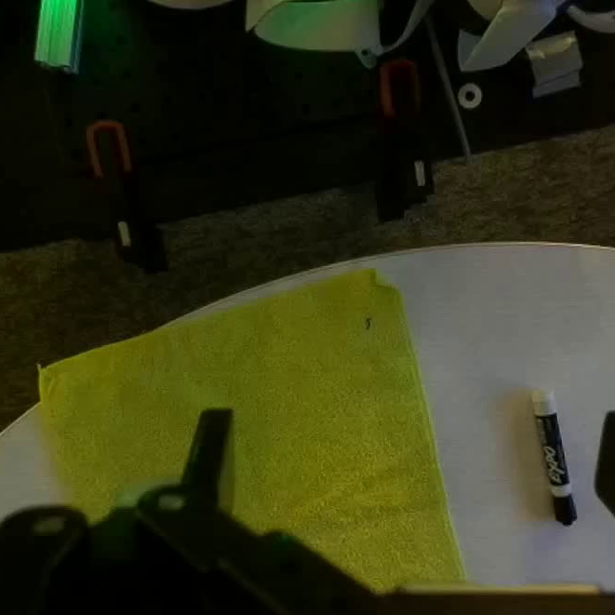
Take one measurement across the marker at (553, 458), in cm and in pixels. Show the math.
Actual size ≈ 12.0 cm
Edges: (541, 391), (566, 524)
Size in pixels = √((566 − 541)² + (524 − 391)²) = 135 px
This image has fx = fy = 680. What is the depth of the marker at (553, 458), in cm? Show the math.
Distance from the camera = focal length × actual size / size in pixels = 680 × 12.0 / 135 = 60.4 cm
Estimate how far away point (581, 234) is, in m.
1.267
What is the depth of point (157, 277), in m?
1.307
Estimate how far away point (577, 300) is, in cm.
58.1
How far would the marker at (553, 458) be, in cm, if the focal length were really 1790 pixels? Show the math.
Distance from the camera = focal length × actual size / size in pixels = 1790 × 12.0 / 135 = 159.1 cm
